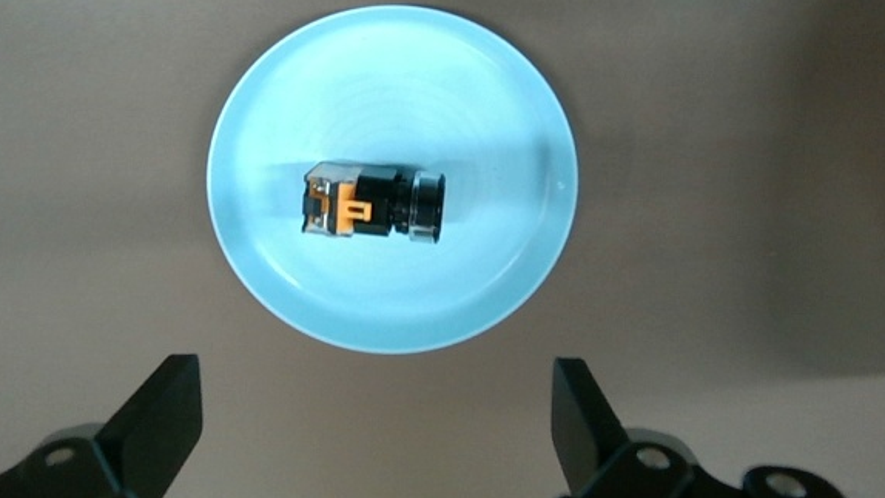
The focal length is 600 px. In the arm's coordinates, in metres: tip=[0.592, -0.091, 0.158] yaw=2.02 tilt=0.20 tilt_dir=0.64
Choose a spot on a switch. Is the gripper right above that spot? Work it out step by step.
Switch: at (373, 205)
Going straight down, the gripper lands at: (380, 223)
Offset right in the picture ≈ -0.003 m
Offset up in the picture ≈ 0.008 m
Picture right, in the arm's axes = (cos(yaw), sin(yaw)) = (cos(2.02), sin(2.02)) = (-0.434, 0.901)
Picture up, in the arm's axes = (-sin(yaw), cos(yaw)) = (-0.901, -0.434)
Move = offset right · picture right + offset up · picture up = -0.003 · (-0.434, 0.901) + 0.008 · (-0.901, -0.434) = (-0.006, -0.006) m
Target = tip + move = (0.592, -0.091) + (-0.006, -0.006) = (0.586, -0.097) m
Length of the move = √((-0.006)² + (-0.006)²) = 0.008 m
Lined up (within 0.02 m)? 0.008 < 0.02, so yes
